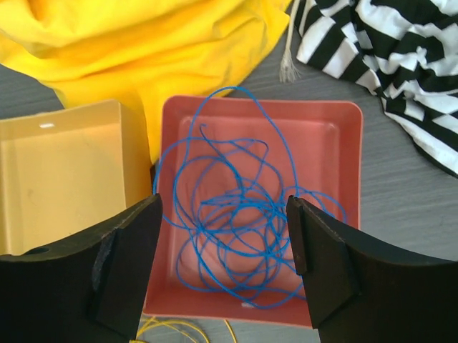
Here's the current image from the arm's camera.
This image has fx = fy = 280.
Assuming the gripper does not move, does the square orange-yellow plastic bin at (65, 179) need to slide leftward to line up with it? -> no
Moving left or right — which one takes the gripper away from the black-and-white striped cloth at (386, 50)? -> left
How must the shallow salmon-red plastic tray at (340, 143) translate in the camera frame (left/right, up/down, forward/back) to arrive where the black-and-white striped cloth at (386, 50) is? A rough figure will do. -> 29 millimetres right / 83 millimetres up / 39 millimetres back
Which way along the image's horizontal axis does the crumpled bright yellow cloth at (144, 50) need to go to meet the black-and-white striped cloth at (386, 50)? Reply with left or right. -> right
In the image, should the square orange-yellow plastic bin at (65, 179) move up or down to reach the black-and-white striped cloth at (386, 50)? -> up
